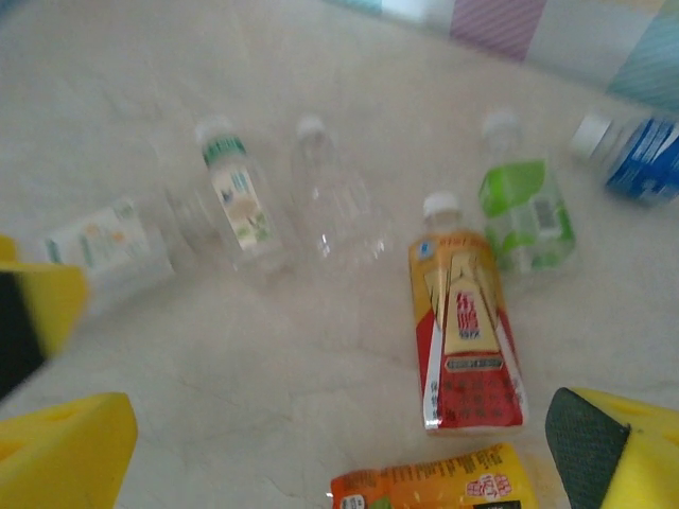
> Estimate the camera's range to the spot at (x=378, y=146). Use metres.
Approximately 0.419 m.
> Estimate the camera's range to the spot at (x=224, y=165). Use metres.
Approximately 0.362 m.
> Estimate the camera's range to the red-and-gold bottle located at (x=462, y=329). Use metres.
Approximately 0.278 m.
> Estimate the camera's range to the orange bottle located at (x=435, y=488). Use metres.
Approximately 0.255 m.
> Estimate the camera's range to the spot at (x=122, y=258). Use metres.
Approximately 0.343 m.
